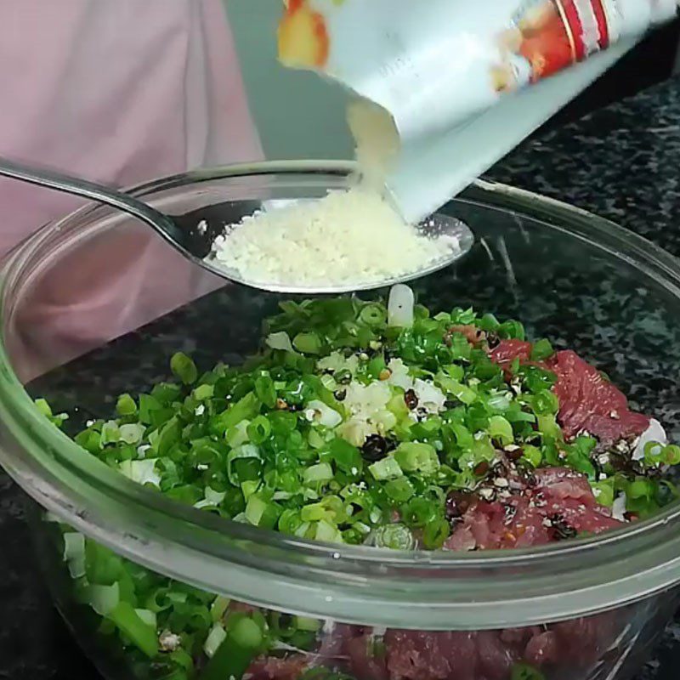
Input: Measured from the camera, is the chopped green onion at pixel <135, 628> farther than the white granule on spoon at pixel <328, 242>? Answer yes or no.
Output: No
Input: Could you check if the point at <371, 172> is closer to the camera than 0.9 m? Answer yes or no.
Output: Yes
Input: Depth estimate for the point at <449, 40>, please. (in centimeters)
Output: 38.1 cm
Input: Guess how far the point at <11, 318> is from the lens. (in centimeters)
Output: 41.3 cm
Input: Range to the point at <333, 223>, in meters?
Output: 0.429 m
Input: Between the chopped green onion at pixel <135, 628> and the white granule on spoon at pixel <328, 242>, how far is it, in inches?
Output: 4.5 in
